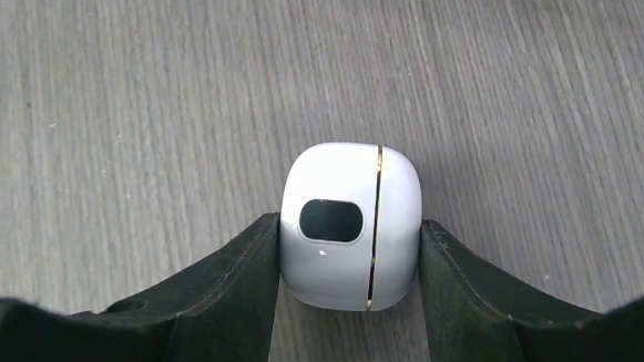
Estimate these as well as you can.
I'm about to grab the white charging case. How wide is it? Answer: around 4.2 cm
Depth estimate for the white charging case, please. Answer: around 12.9 cm
